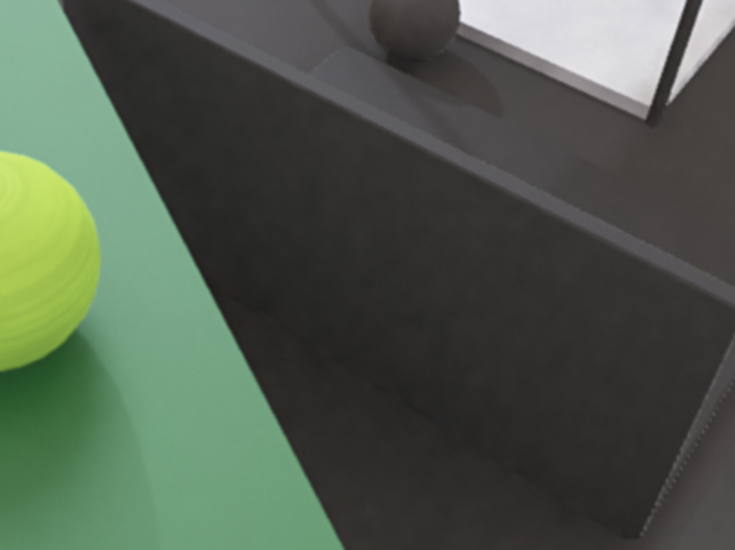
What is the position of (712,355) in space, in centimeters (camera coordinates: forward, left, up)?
(41.6, -12.1, -2.8)

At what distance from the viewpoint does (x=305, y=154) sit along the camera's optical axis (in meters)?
0.482

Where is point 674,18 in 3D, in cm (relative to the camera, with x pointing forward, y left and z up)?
(83.2, -21.8, 18.2)

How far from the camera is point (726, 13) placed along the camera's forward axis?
842 mm

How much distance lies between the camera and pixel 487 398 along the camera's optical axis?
541 millimetres

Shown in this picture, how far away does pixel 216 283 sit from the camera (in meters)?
0.635

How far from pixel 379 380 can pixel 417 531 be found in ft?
0.266

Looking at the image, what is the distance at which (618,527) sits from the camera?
0.556 metres

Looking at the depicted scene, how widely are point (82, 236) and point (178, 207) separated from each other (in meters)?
0.288

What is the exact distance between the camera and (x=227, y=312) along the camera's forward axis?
0.634 m

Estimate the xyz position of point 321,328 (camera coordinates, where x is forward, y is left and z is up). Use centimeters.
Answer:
(59.5, 2.4, -2.7)

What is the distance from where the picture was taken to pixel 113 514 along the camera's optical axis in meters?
0.300

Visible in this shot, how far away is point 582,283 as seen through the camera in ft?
1.415

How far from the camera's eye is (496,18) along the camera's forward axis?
2.678 feet
